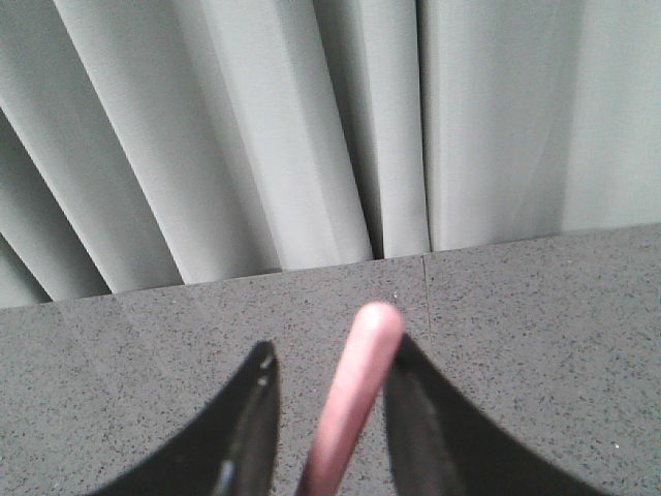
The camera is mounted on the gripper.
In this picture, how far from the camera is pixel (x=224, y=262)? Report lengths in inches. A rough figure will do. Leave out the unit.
19
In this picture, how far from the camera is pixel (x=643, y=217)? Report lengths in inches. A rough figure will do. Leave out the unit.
17
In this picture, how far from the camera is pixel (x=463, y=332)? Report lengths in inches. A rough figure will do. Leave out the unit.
14
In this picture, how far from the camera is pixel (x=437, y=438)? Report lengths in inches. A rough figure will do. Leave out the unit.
3
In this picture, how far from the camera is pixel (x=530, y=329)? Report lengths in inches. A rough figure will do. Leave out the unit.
14
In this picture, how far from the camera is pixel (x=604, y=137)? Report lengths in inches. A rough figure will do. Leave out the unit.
16
